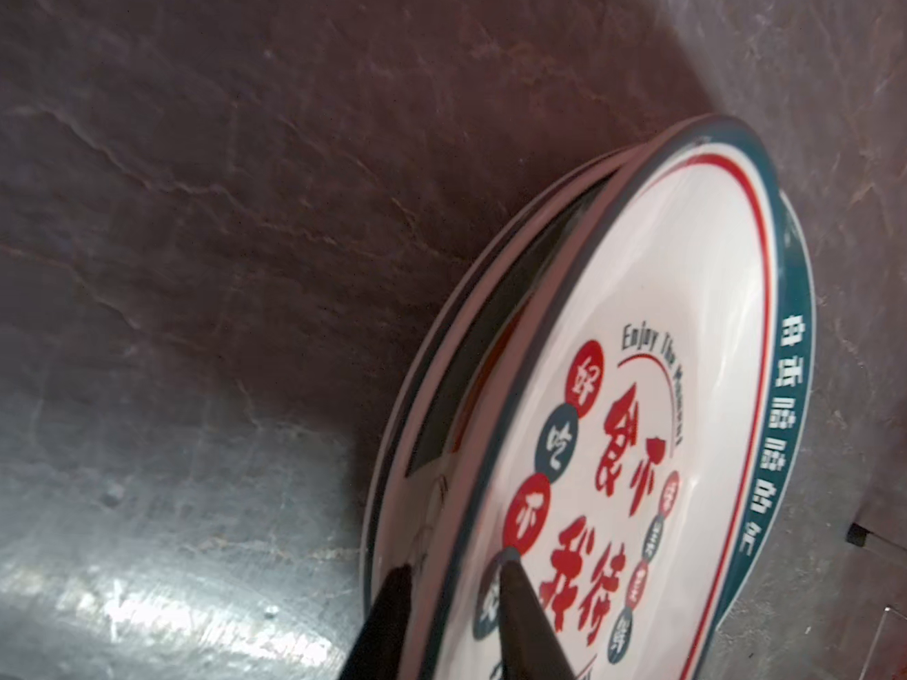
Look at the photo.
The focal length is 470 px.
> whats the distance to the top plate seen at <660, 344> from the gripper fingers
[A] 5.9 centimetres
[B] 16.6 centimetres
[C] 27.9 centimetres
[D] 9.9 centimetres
D
